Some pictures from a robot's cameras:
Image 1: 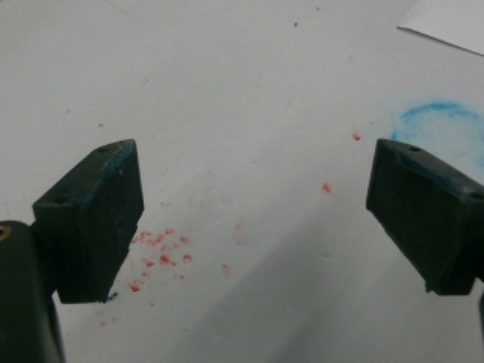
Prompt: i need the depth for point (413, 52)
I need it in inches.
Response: 6.6 inches

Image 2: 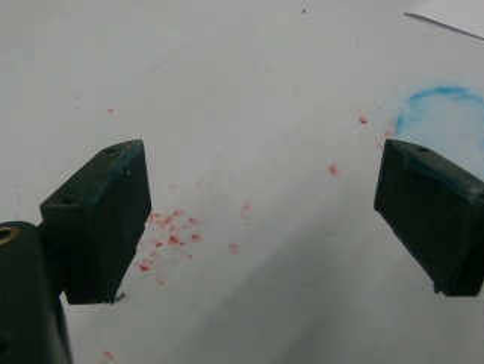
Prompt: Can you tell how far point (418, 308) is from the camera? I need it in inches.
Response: 4.4 inches

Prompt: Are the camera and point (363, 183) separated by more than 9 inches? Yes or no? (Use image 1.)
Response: no

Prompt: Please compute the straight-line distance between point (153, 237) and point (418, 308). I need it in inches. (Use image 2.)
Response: 4.3 inches

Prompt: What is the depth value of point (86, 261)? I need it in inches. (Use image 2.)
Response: 3.0 inches

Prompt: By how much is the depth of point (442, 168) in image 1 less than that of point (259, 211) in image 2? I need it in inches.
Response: 2.4 inches

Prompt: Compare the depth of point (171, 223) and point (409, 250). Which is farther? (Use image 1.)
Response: point (171, 223)

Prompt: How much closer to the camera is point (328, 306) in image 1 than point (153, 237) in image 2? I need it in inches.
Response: 1.2 inches

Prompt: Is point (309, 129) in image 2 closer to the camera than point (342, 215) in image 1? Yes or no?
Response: no

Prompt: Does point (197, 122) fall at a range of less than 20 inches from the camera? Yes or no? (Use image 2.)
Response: yes

